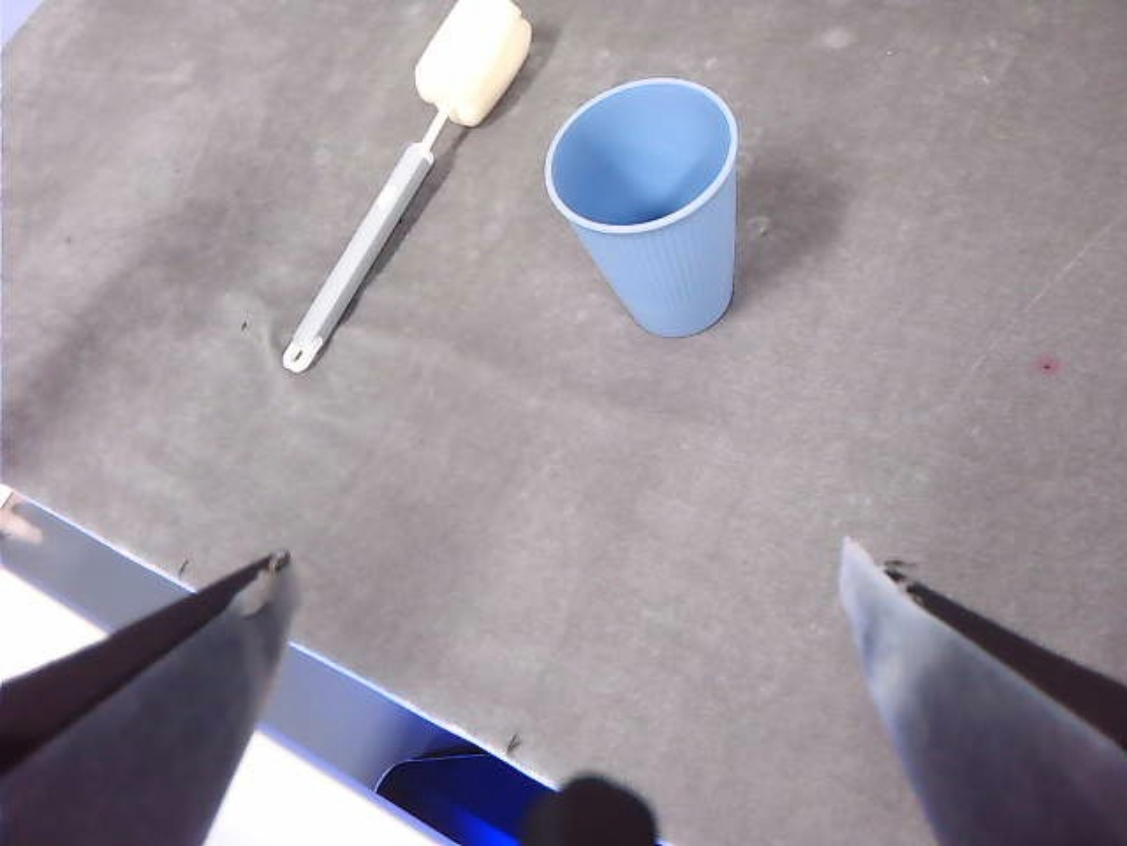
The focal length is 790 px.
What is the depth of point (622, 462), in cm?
39.6
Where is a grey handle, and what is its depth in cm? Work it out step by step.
Location: (416, 159)
Edges: (290, 368), (425, 147)
Size in pixels = √((425 - 290)² + (368 - 147)²) = 259 px
Real size ≈ 16.5 cm
Distance = focal length × real size / size in pixels = 790 × 16.5 / 259 = 50.3 cm
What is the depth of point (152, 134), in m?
0.63
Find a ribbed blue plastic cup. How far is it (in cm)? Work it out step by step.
Location: (640, 168)
Edges: (641, 80), (641, 325)
Size in pixels = 325 - 80 = 245 px
Real size ≈ 11.6 cm
Distance = focal length × real size / size in pixels = 790 × 11.6 / 245 = 37.4 cm
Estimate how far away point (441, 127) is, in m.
0.51
